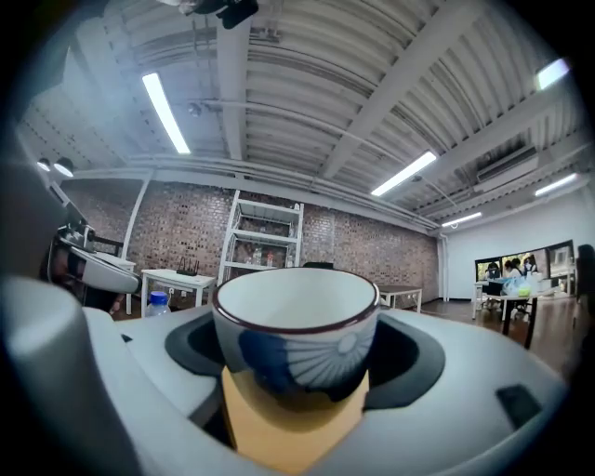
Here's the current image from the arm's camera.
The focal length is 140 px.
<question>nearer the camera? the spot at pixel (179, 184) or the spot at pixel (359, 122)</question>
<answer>The spot at pixel (359, 122)</answer>
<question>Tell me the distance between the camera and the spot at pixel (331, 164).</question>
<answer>2.06 m</answer>
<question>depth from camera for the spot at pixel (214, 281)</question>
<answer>1.88 m</answer>
